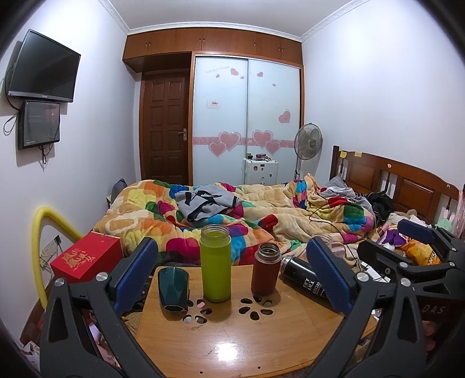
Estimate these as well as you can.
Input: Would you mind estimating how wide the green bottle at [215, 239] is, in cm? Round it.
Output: Close to 6 centimeters.
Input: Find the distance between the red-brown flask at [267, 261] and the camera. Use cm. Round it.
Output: Looks like 35 centimeters.
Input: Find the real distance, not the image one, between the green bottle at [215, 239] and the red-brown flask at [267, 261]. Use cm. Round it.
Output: Straight line: 12 centimeters.
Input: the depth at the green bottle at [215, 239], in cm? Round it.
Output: 32 centimeters or so.
